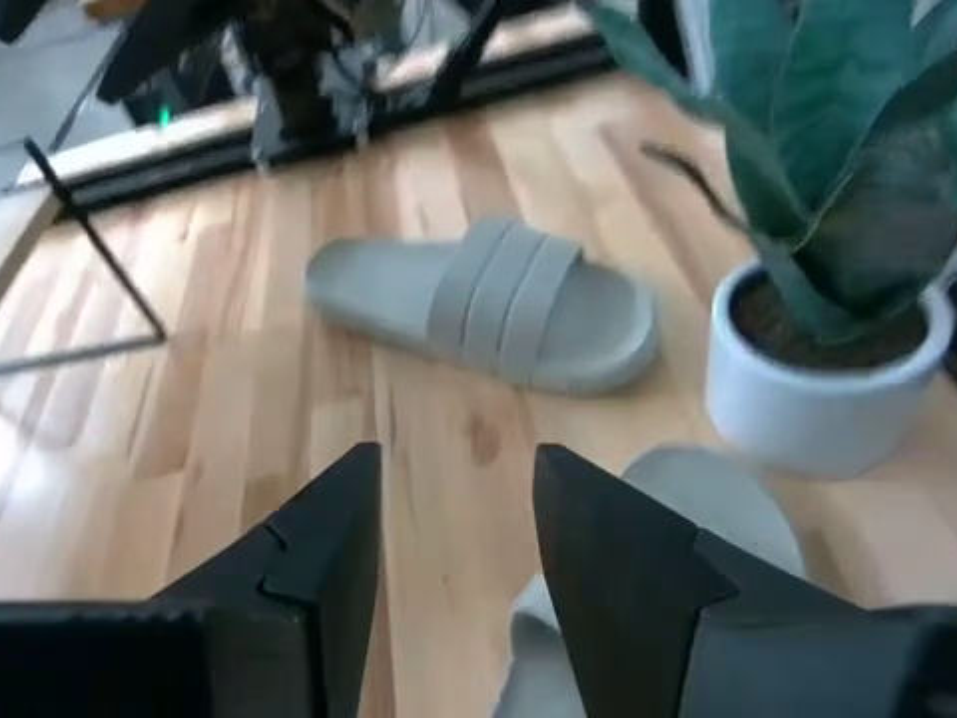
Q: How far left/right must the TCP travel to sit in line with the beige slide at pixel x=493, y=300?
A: 38 millimeters to the right
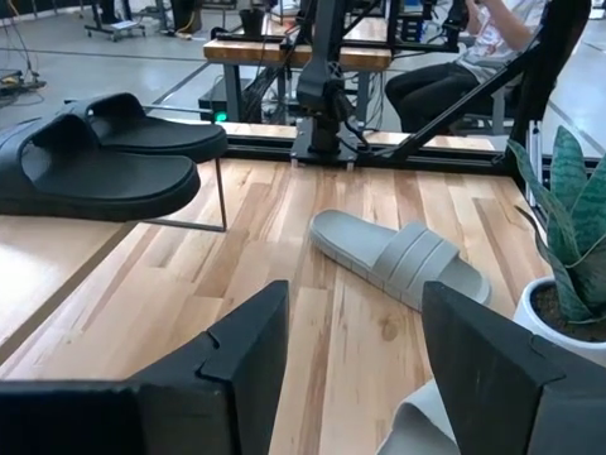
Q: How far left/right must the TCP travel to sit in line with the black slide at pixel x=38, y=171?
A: 275 millimeters to the left
